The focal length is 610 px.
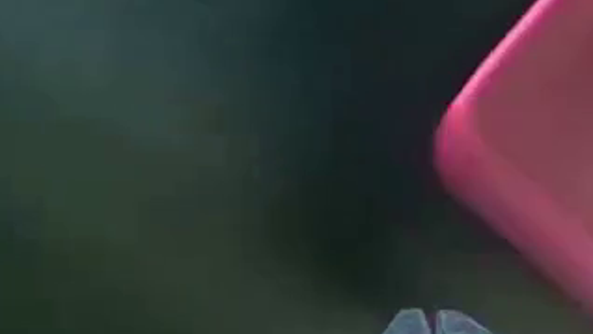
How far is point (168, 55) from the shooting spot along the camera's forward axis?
244mm

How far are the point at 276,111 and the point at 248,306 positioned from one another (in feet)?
0.250

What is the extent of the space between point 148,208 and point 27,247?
1.91 inches

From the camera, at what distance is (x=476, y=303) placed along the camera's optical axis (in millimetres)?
228

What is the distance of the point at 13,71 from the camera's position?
0.249 meters

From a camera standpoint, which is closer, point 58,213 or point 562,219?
point 562,219

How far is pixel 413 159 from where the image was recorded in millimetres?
233

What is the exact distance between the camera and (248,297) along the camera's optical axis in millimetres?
236

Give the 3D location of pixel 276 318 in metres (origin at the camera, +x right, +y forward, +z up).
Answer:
(-0.007, 0.235, -0.059)

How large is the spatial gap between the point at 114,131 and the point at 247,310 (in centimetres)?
8.5

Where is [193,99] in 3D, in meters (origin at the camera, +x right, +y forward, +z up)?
(-0.038, 0.242, 0.025)

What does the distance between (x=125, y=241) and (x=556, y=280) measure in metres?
0.168

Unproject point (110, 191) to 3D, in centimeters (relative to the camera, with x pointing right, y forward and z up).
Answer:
(-7.0, 24.3, -1.0)

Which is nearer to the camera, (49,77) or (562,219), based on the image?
(562,219)

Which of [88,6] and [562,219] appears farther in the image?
[88,6]

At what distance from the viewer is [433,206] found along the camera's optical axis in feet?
0.758

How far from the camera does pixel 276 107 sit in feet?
0.783

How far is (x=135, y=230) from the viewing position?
0.793 ft

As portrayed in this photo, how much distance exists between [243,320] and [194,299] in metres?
0.020

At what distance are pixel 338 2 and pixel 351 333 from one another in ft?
0.417

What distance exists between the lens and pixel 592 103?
22.3 centimetres
